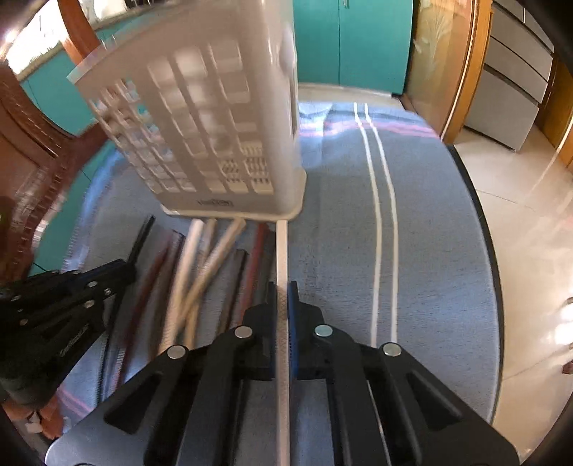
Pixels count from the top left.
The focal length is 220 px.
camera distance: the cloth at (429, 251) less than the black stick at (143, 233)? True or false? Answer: True
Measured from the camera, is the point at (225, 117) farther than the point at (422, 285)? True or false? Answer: False
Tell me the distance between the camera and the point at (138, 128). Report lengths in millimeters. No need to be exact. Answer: About 106 millimetres
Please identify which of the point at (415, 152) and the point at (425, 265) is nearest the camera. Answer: The point at (425, 265)
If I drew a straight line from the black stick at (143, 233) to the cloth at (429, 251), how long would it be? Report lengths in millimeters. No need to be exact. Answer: About 232 millimetres
